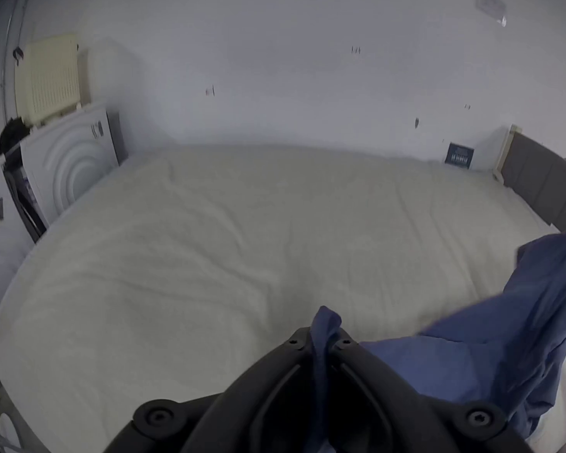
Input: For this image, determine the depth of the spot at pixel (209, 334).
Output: The spot at pixel (209, 334) has a depth from the camera of 0.289 meters.
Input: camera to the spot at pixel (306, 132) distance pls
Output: The camera sees the spot at pixel (306, 132) at a depth of 0.952 meters.
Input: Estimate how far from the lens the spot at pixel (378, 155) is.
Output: In camera coordinates, the spot at pixel (378, 155) has a depth of 0.883 meters.
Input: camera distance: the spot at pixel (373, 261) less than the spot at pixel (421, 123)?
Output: yes
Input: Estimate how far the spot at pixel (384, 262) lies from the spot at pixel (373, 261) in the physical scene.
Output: The actual distance between the spot at pixel (373, 261) and the spot at pixel (384, 262) is close to 0.022 meters.
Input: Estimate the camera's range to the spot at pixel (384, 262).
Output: From the viewpoint of this photo, the spot at pixel (384, 262) is 0.387 meters away.
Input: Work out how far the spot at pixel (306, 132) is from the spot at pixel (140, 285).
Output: Measured in 3D, the distance from the spot at pixel (306, 132) to the spot at pixel (140, 285) is 0.886 meters.
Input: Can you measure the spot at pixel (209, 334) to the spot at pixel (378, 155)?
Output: The distance from the spot at pixel (209, 334) to the spot at pixel (378, 155) is 0.928 meters.
